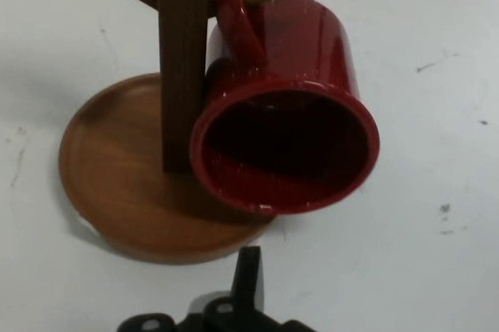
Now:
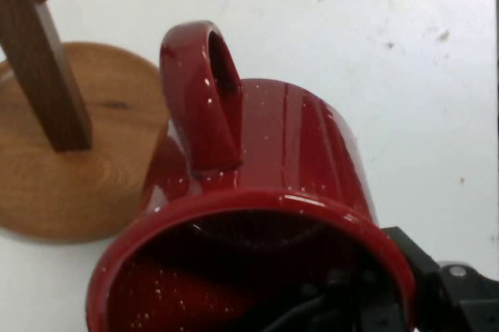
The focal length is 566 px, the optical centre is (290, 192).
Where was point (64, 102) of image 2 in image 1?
[194, 120]
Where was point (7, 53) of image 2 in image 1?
[163, 62]
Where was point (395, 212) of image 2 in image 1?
[487, 282]
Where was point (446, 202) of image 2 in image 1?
out of view
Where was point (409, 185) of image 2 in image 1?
out of view
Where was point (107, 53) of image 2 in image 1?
hidden
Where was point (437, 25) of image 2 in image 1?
out of view
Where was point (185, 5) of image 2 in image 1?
hidden
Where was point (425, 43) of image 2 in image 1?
out of view
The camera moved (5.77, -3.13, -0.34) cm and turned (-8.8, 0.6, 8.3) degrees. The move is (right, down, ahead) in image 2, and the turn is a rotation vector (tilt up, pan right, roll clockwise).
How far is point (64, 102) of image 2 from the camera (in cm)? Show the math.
Same point in image 1: (194, 120)
Lens distortion: small
Without the rotation = (194, 120) rotated by (8.8, -0.6, -8.3) degrees = (169, 45)
Parallax in x = 169 - 64 = 105 px
Pixels from centre = 169 - 290 = -121 px
Depth = (focal length * move right - pixels from centre * move ahead) / parallax = (566 * 5.77 - (-121) * (-0.34)) / 105 = (3265.82 - 41.14) / 105 = 3224.68 / 105 = 30.7 cm
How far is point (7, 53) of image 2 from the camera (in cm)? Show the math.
Same point in image 1: (163, 62)
Lens distortion: small
Without the rotation = (163, 62) rotated by (8.8, -0.6, -8.3) degrees = (126, -12)
Parallax in x = 126 - 7 = 119 px
Pixels from centre = 126 - 290 = -164 px
Depth = (focal length * move right - pixels from centre * move ahead) / parallax = (566 * 5.77 - (-164) * (-0.34)) / 119 = (3265.82 - 55.76) / 119 = 3210.06 / 119 = 27.0 cm
